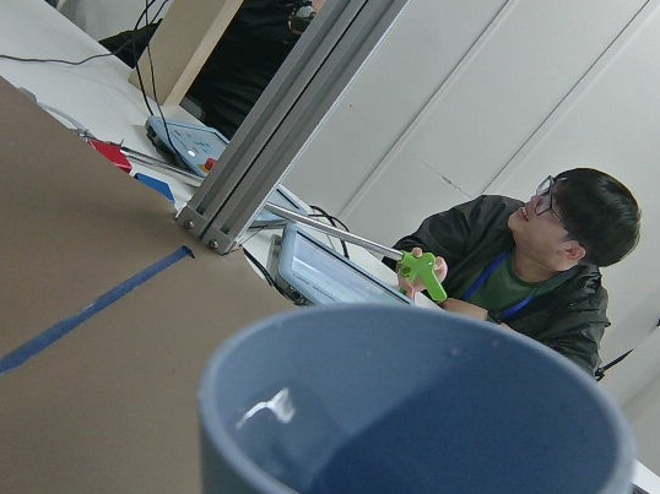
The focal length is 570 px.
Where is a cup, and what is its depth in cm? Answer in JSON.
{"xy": [422, 451], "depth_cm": 17.4}
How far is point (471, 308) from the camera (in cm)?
129.1
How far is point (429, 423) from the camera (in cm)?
17.3
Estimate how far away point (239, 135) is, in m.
0.550
